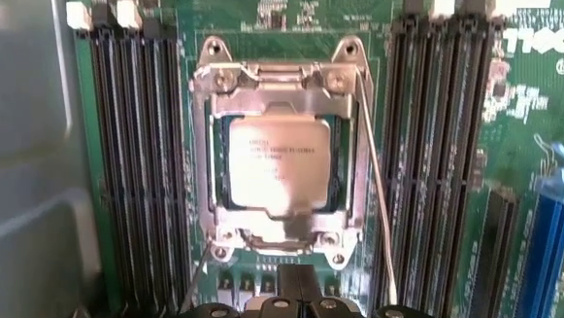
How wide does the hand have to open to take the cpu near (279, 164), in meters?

Maybe 0.043 m.

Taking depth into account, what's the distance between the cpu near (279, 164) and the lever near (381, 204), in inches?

My estimate is 1.9 in.

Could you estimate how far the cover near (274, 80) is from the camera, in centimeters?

It's 15.5 cm away.

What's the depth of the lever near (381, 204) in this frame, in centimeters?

About 16.6 cm.

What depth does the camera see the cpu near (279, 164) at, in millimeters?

It's about 162 mm away.

